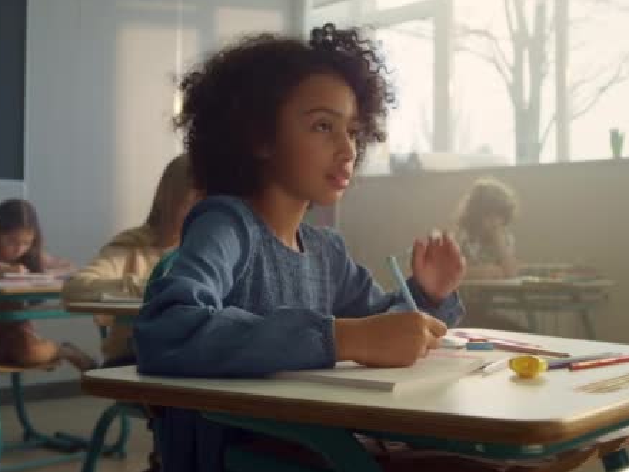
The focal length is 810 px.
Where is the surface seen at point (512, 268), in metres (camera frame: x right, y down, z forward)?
(0.92, 0.15, 3.81)

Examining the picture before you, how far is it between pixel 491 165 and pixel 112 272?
8.18ft

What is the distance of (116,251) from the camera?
2689 millimetres

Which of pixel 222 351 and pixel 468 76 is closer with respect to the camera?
pixel 222 351

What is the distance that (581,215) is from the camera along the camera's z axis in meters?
4.05

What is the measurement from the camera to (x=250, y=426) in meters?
0.79

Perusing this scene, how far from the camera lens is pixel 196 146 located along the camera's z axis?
127 centimetres

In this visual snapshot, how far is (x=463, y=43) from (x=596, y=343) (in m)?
3.82

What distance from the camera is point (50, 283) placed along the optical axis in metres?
2.88

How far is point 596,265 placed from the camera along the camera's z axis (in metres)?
3.98

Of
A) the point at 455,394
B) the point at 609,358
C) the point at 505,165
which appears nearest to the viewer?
the point at 455,394

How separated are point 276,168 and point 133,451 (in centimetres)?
229

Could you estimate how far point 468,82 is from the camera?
15.4 ft

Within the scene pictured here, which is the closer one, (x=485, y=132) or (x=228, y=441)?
(x=228, y=441)

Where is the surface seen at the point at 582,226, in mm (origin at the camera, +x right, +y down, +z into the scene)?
(1325, -46, 4046)

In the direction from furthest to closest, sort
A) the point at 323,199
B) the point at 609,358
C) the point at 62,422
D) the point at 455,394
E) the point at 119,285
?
the point at 62,422, the point at 119,285, the point at 323,199, the point at 609,358, the point at 455,394

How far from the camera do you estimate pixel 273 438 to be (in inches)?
39.1

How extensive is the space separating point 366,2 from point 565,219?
204 centimetres

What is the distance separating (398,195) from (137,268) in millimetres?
2445

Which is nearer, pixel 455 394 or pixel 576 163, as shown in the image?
pixel 455 394

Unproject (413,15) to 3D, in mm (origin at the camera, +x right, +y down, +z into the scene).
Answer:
(603, -1342, 4955)

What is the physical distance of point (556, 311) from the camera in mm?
3740

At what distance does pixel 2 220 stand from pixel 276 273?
263cm
